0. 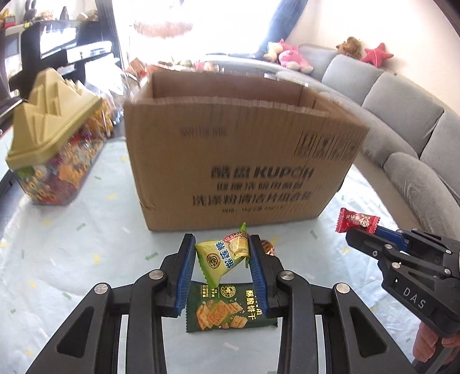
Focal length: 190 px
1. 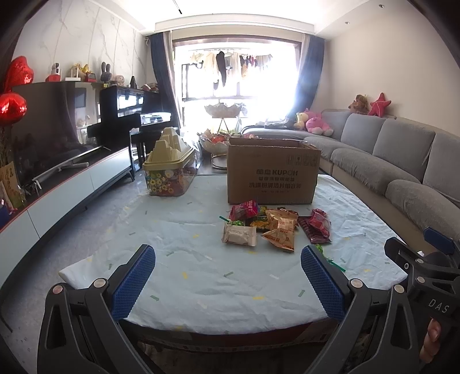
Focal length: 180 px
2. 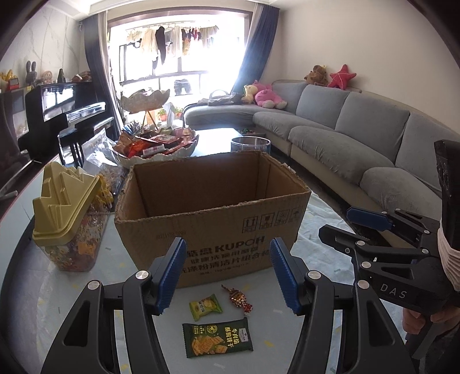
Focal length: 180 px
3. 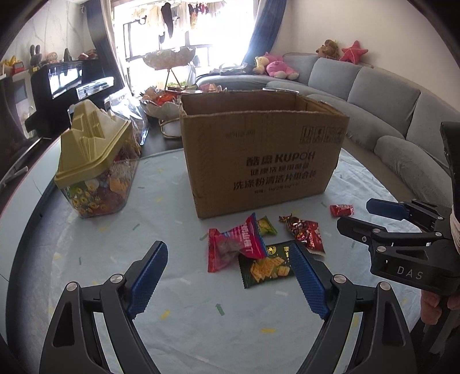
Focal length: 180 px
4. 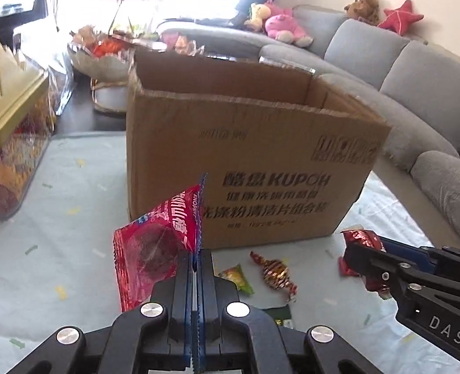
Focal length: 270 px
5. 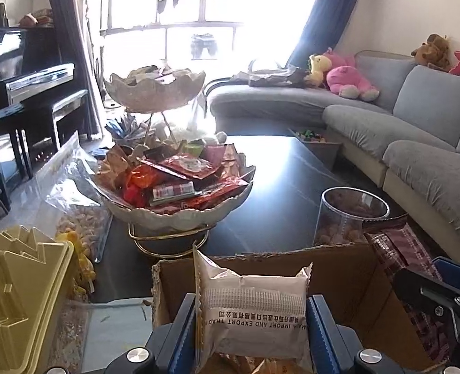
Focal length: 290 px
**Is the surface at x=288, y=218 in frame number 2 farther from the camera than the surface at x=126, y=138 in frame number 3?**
nope

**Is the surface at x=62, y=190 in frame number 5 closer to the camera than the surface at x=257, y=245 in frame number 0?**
nope

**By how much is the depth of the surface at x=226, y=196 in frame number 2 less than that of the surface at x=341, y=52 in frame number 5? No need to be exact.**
85 inches

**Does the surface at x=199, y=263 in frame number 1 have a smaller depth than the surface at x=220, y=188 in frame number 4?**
nope

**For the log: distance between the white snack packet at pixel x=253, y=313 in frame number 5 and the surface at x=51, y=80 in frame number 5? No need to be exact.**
about 84 inches

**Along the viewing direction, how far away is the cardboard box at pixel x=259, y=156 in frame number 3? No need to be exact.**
about 8 inches

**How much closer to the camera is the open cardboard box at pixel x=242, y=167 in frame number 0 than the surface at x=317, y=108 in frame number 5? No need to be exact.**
64 inches

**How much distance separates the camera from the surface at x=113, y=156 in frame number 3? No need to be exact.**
about 9 inches

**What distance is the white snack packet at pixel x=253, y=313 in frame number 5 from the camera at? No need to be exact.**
about 4 inches

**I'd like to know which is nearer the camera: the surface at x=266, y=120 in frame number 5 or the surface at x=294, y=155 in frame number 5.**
the surface at x=294, y=155 in frame number 5

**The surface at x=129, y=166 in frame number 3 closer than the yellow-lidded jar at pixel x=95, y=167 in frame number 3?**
nope

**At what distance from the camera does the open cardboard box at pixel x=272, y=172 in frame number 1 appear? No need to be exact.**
about 16 inches

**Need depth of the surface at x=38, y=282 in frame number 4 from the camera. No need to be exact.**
about 7 inches

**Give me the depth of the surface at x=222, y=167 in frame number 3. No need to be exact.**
about 8 inches

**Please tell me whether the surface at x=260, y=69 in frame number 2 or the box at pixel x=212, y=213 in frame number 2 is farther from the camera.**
the surface at x=260, y=69 in frame number 2

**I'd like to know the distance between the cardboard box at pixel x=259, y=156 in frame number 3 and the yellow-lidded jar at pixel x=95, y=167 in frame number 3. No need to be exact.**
about 9 inches

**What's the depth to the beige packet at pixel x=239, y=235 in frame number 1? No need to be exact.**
about 12 inches

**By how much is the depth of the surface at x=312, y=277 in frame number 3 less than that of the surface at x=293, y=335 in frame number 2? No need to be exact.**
4 inches

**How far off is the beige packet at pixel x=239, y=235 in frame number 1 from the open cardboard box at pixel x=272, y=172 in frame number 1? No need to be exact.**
about 7 inches

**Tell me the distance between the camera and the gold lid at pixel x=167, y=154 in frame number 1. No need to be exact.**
about 18 inches

